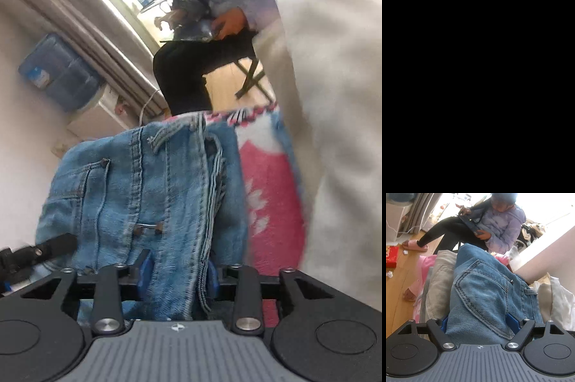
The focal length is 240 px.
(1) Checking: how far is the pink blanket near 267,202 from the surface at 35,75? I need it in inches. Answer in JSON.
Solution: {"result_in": 39.5}
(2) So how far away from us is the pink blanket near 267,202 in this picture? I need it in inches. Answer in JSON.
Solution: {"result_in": 9.3}
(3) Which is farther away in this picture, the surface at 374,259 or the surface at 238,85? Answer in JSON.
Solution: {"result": "surface at 238,85"}
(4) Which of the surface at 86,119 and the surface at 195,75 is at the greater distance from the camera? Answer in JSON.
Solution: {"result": "surface at 86,119"}
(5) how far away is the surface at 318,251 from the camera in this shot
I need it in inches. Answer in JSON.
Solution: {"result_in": 3.9}
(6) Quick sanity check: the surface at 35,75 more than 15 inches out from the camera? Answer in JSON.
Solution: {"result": true}
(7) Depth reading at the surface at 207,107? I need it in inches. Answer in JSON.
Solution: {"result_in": 26.9}
